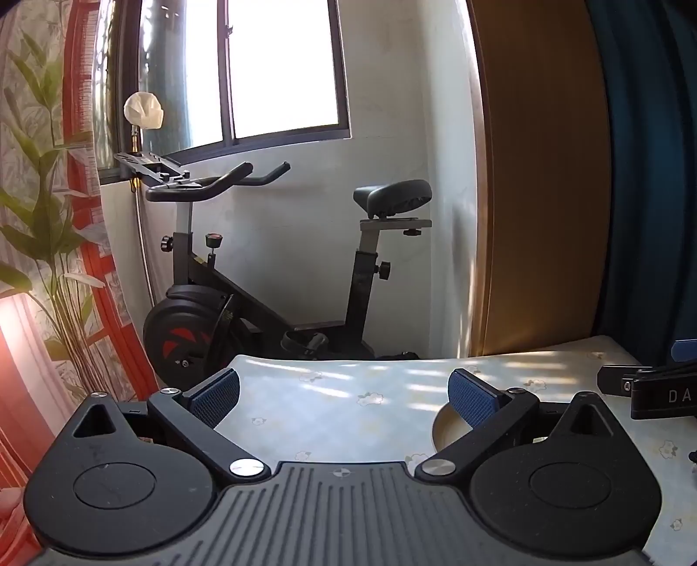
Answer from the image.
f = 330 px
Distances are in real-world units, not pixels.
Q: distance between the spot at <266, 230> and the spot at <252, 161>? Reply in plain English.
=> I get 27.1 cm.
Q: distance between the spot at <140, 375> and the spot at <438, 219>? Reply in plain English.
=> I get 101.8 cm.
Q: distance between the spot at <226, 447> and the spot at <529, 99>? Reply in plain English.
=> I get 66.1 cm.
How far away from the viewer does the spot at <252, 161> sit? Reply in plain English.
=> Estimated at 110.4 cm.
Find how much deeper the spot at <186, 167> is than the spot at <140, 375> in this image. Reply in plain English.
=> Estimated 37.2 cm.
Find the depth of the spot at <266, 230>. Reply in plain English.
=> Estimated at 120.6 cm.
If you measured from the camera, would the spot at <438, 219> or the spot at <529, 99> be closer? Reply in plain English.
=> The spot at <529, 99> is nearer the lens.
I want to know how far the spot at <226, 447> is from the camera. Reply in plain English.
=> The depth is 6.6 cm.
